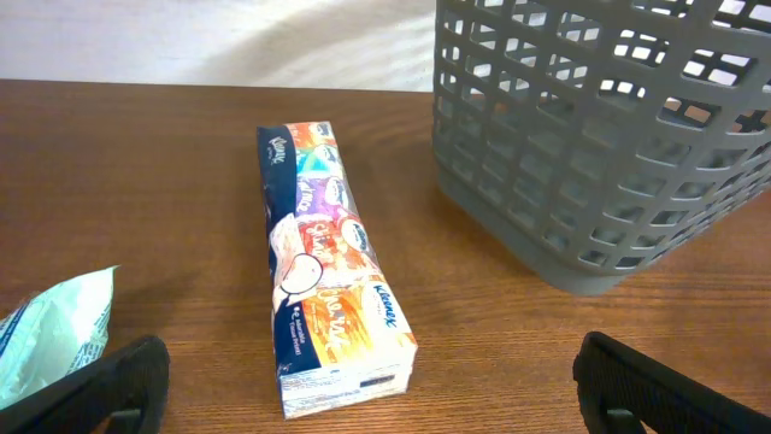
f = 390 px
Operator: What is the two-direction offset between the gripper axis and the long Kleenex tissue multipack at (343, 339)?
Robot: left 2.2 cm / down 7.6 cm
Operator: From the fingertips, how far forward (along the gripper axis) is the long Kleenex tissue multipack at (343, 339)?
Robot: 8.7 cm
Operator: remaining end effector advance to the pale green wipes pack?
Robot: 9.3 cm
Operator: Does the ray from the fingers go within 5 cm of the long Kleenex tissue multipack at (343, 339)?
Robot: no
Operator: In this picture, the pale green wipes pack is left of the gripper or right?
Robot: left
